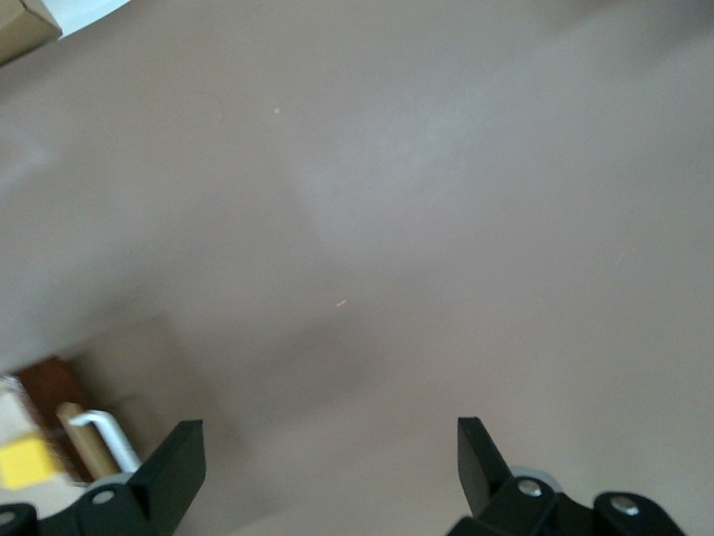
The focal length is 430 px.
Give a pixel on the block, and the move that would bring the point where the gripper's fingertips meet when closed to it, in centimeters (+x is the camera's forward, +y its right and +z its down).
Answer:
(23, 460), offset (31.5, -36.4, 15.3)

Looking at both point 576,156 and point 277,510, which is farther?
point 277,510

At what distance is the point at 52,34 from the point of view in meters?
0.569

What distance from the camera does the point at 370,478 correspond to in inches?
25.11

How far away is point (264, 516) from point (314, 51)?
67.3 cm

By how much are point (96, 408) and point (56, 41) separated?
516 mm

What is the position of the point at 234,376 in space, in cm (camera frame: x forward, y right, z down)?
(62.6, -18.1, 15.5)

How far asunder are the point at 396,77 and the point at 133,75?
0.355m

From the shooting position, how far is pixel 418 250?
59.6 centimetres

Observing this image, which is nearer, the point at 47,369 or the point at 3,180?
the point at 47,369

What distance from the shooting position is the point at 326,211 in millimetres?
593

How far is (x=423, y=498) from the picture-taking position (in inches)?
25.16

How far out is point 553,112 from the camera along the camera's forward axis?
0.567 metres

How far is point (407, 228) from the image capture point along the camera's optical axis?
1.944ft

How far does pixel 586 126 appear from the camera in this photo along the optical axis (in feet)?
1.863

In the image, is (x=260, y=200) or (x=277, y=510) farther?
(x=277, y=510)

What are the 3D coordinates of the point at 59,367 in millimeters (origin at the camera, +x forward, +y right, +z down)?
(544, -382, 125)

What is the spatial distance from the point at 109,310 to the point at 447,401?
503 millimetres
